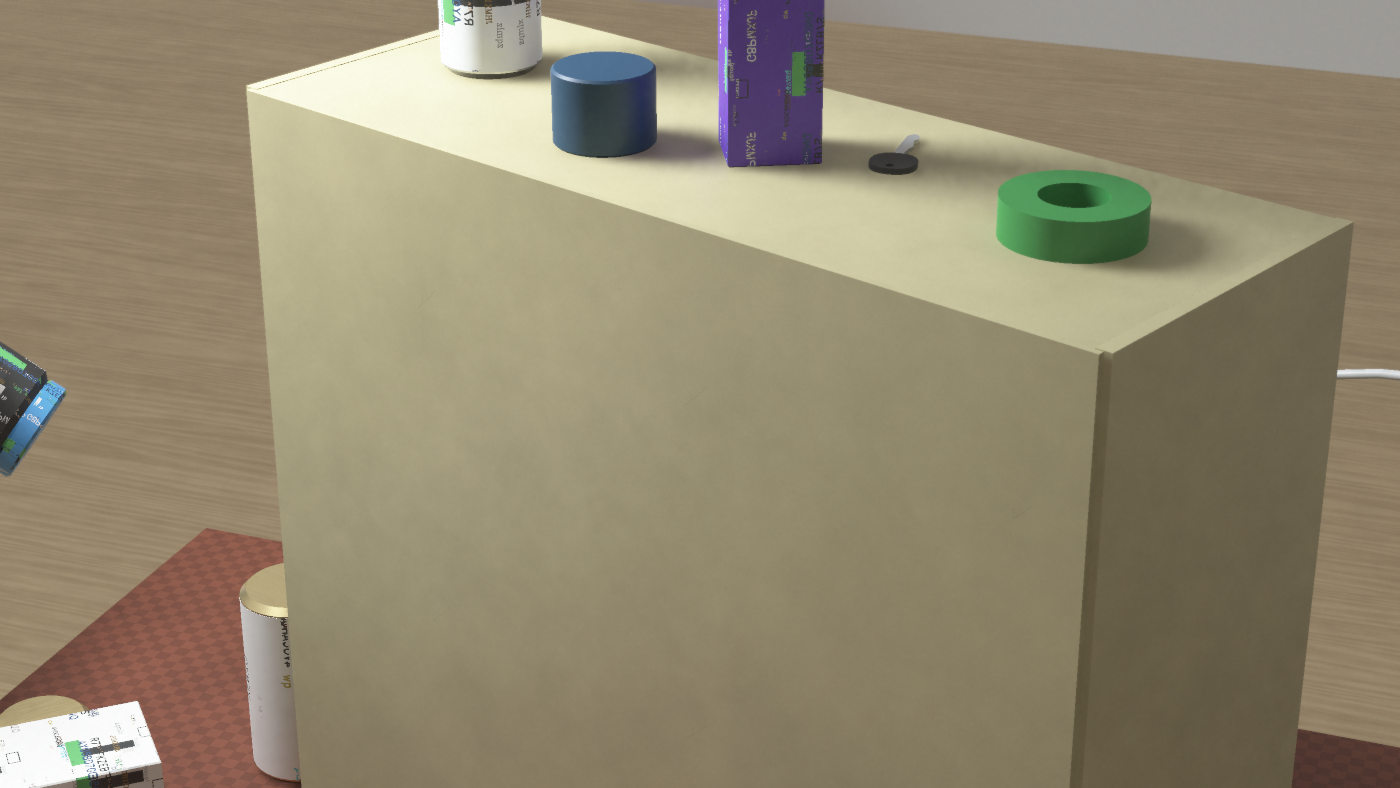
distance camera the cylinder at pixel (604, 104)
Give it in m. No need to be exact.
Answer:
1.2 m
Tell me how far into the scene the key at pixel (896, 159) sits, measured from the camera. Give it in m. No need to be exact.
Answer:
1.2 m
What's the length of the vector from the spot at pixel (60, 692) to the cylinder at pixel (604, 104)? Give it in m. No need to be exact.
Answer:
0.7 m
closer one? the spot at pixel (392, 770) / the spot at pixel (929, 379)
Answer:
The spot at pixel (929, 379)
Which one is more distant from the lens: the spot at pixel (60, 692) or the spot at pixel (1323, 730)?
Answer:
The spot at pixel (1323, 730)
